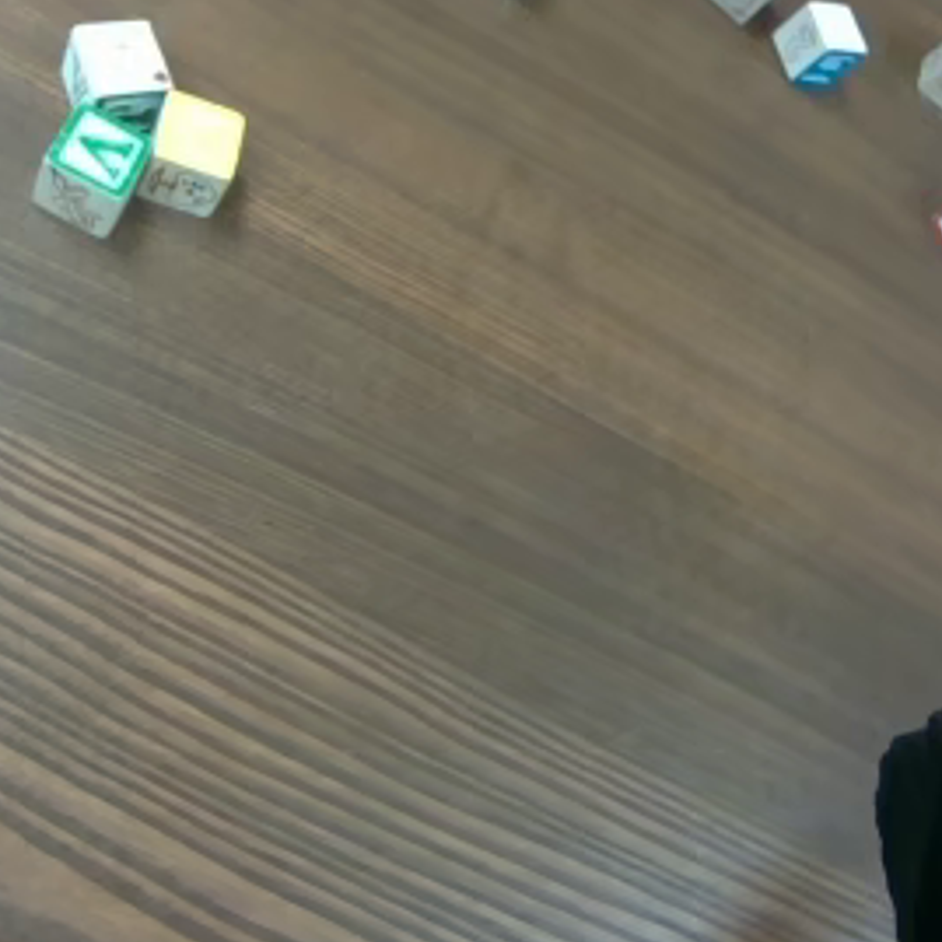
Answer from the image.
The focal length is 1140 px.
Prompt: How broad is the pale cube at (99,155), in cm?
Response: Just about 3.2 centimeters.

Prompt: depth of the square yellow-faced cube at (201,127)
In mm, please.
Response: Close to 413 millimeters.

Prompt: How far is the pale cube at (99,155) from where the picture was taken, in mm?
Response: About 392 millimeters from the camera.

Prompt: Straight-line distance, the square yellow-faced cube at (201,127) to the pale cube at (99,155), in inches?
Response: 1.6 inches

